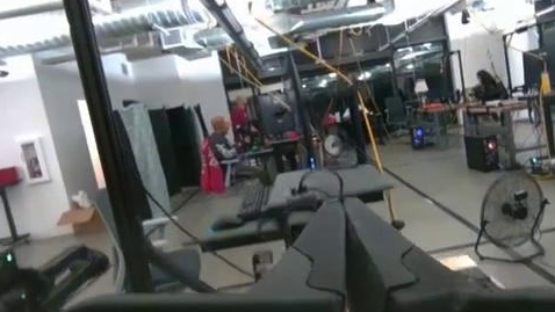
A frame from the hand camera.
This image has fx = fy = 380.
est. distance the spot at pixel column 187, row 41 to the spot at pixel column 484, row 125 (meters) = 4.47
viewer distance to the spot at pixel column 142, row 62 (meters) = 6.20
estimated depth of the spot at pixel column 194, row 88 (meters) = 6.30
